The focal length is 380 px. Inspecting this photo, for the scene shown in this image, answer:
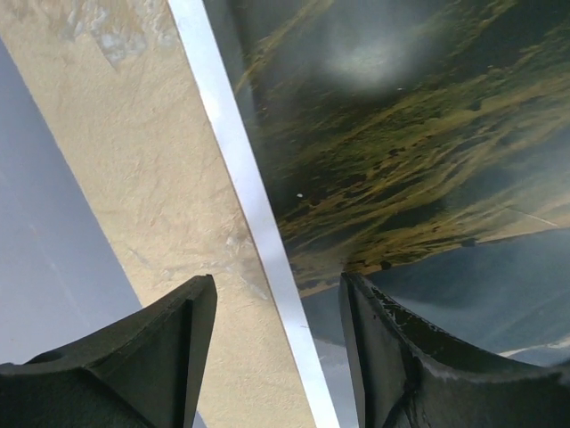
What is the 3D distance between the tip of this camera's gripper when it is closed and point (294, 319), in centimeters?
3.4

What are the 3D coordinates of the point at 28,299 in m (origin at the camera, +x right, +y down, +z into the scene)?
(-0.140, 0.046, 0.212)

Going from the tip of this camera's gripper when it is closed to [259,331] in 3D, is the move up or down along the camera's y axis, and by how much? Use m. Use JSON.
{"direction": "down", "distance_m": 0.031}

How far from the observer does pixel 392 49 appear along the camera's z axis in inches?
4.48

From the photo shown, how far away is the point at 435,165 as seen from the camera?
0.404ft

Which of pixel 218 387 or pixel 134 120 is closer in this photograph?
pixel 134 120

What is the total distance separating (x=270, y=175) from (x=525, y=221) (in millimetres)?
89

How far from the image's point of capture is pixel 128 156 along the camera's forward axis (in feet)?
0.559

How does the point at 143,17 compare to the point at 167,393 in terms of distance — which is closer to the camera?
the point at 167,393

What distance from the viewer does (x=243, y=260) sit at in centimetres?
17.1

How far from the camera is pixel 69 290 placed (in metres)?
0.230

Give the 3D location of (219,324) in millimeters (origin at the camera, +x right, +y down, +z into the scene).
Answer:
(-33, 56, 195)

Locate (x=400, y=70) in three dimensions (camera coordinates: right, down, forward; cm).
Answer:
(3.5, -4.4, 11.5)

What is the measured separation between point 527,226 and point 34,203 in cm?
23.0

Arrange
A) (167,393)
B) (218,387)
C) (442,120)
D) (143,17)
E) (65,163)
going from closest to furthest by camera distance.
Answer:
(167,393) < (442,120) < (143,17) < (65,163) < (218,387)

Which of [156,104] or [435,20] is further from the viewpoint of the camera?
[156,104]

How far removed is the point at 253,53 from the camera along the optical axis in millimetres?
130

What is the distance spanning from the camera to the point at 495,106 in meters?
0.110

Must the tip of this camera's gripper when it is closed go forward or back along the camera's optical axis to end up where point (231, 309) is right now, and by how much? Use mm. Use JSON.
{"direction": "forward", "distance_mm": 39}

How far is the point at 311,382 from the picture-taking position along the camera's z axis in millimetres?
188

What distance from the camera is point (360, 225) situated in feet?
0.464

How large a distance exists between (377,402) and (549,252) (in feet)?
0.251

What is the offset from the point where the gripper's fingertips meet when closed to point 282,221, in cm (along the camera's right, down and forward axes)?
(0.1, -2.3, 0.5)

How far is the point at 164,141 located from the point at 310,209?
0.220 feet

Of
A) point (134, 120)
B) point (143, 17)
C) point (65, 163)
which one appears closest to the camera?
point (143, 17)

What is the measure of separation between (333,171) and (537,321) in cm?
9.1
